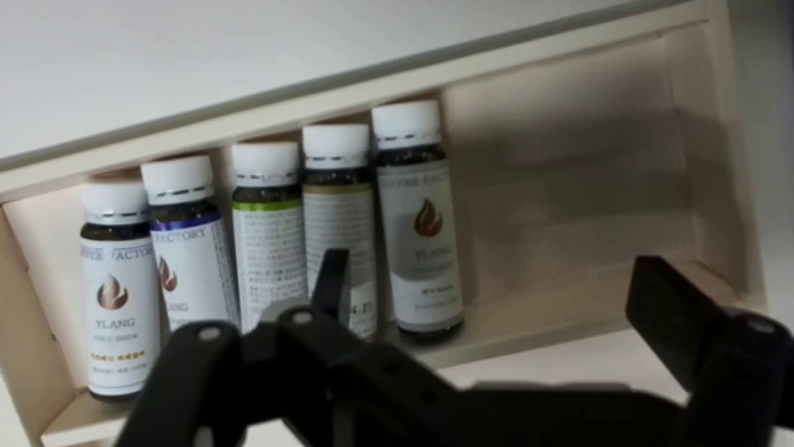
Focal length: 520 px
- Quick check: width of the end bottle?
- 0.024 m
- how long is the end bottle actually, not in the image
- 0.079 m
